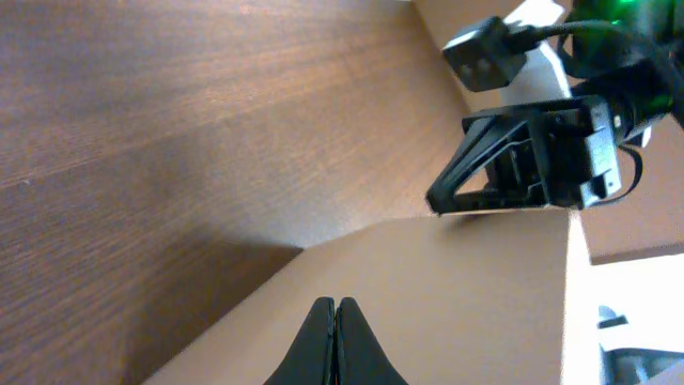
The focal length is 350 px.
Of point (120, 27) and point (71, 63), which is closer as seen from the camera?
point (71, 63)

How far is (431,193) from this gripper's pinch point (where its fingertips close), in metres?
0.15

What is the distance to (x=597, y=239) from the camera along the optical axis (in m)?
0.84

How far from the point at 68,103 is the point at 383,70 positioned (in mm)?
483

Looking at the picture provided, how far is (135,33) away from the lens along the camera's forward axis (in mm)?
295

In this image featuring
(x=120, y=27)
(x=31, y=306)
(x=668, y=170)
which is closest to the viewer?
(x=31, y=306)

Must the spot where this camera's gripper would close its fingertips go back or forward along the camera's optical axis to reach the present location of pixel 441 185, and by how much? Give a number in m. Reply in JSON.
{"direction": "forward", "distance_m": 0.133}

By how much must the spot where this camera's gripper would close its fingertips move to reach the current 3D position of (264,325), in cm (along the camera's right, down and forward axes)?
(-4.7, 4.8, 11.8)

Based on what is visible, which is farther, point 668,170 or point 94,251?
point 668,170

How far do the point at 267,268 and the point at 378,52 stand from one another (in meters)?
0.47

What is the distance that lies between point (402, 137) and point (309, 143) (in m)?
0.23

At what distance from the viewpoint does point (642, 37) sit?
0.749 ft

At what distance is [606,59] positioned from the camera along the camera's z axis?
0.790 feet

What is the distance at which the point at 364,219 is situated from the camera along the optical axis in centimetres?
43.7

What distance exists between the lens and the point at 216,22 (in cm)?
36.5

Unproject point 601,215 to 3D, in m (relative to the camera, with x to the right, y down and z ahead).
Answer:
(0.613, 0.052, 0.816)

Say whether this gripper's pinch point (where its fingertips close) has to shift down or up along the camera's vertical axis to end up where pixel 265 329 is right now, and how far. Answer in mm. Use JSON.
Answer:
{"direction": "down", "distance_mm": 48}

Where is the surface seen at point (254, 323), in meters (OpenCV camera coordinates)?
(-0.057, 0.084, 0.224)

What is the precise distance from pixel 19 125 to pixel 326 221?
263 millimetres

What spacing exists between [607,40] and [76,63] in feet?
1.24

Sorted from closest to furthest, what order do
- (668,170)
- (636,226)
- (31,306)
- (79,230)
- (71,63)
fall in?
(31,306)
(79,230)
(71,63)
(668,170)
(636,226)

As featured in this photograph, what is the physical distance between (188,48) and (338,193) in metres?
0.22

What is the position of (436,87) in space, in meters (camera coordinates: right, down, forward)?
(0.211, -0.240, 0.782)

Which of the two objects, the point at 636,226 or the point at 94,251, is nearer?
the point at 94,251

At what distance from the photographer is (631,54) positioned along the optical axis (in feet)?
0.77

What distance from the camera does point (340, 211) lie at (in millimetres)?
409

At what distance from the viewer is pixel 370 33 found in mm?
629
